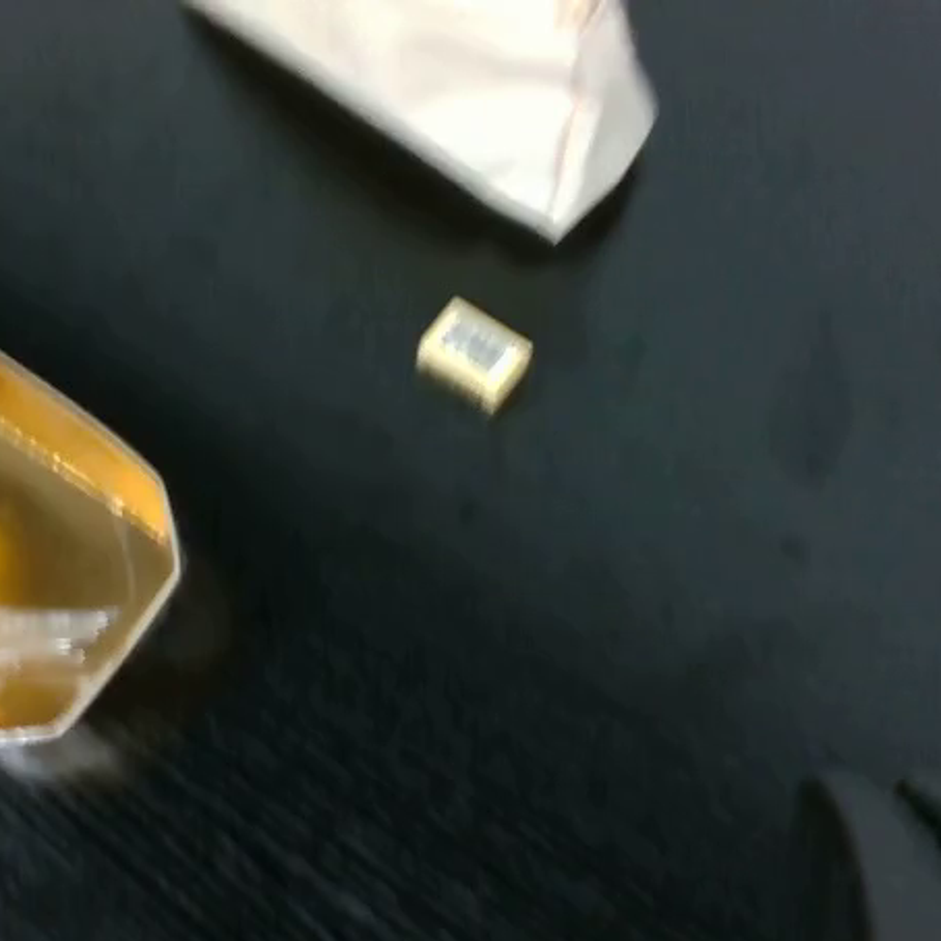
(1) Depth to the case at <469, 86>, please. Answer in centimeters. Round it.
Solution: Around 45 centimeters.
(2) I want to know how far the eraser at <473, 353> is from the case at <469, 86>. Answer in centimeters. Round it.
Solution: roughly 10 centimeters
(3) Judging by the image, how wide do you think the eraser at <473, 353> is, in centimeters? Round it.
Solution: I'd put it at 4 centimeters.
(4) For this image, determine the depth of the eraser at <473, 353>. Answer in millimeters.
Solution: 442 millimeters or so.
